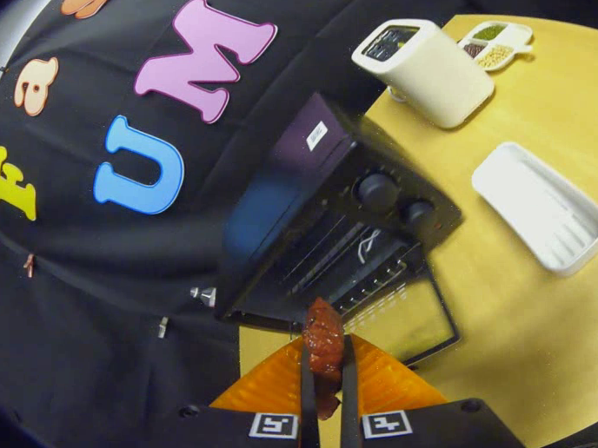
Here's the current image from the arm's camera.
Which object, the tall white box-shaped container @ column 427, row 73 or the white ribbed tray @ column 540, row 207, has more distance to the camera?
tall white box-shaped container

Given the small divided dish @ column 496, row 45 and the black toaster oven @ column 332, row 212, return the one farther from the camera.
small divided dish

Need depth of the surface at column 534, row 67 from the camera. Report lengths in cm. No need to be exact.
25

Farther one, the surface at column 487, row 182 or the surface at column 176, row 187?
surface at column 176, row 187

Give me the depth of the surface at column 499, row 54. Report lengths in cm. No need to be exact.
30

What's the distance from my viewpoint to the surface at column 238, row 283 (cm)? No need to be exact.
33

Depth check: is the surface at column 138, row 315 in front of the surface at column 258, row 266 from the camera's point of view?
No.

